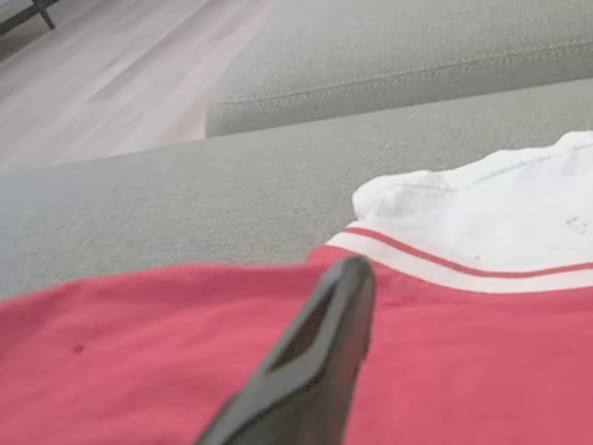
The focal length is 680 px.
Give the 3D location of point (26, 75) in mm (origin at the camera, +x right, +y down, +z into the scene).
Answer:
(-857, -487, 2571)

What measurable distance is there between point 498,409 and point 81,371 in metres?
0.19

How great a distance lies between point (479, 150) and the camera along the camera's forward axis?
0.36 metres

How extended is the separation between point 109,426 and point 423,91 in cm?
42.8

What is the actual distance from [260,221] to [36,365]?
121mm

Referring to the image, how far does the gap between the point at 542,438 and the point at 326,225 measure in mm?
179

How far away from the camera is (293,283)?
0.30m

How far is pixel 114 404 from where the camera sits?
0.29 metres

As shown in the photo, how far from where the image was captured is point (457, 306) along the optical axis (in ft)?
0.85

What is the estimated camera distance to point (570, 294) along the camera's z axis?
238 mm

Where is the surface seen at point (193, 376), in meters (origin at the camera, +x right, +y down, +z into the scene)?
(-0.038, 0.060, 0.285)

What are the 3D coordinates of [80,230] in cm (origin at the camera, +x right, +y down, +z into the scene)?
(-12.8, 0.5, 47.3)

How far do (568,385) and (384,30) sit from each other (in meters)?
0.51

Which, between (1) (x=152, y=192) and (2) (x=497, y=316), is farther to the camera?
(1) (x=152, y=192)

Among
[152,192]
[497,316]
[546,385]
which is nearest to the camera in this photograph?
[546,385]

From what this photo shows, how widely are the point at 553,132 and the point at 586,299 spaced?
0.15 m

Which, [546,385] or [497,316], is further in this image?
[497,316]

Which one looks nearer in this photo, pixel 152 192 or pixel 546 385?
pixel 546 385

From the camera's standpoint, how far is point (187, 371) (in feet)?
0.95

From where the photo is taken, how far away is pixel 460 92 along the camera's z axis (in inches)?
23.65

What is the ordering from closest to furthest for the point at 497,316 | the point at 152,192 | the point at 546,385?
1. the point at 546,385
2. the point at 497,316
3. the point at 152,192

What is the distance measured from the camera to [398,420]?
0.23 metres

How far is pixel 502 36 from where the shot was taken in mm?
581
